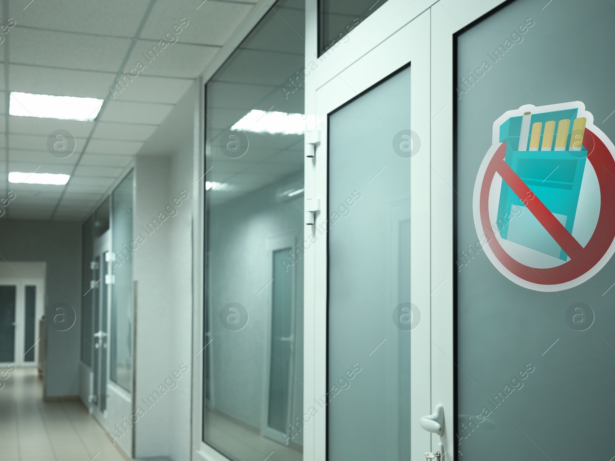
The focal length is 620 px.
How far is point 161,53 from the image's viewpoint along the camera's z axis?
12.3ft

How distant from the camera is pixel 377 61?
77.3 inches

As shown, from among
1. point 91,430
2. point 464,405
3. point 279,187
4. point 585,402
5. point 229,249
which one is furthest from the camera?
point 91,430

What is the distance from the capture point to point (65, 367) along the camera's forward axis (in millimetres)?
10930

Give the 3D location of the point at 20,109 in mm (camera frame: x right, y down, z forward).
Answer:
(-2210, -930, 4795)

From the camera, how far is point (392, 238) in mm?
1844

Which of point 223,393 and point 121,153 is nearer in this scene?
point 223,393

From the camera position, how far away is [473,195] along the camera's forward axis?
147cm

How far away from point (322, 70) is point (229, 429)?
2050mm

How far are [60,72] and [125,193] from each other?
315 cm

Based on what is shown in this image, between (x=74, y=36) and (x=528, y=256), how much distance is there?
3039 mm

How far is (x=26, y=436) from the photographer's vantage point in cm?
735

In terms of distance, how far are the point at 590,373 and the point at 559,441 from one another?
0.16m

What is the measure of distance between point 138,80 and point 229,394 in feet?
7.10

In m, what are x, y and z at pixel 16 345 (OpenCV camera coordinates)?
(-7.81, 3.10, 16.69)

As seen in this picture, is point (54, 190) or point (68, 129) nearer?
point (68, 129)

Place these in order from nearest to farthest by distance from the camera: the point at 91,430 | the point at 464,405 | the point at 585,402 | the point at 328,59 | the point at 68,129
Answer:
the point at 585,402 < the point at 464,405 < the point at 328,59 < the point at 68,129 < the point at 91,430

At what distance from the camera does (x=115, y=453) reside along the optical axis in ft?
21.0

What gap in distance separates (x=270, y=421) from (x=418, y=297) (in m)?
1.40

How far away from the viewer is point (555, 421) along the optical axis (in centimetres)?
122

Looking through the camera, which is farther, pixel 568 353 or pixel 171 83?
pixel 171 83

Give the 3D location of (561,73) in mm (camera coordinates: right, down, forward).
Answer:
(516, -319, 1238)

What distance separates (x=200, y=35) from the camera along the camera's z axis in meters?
3.51
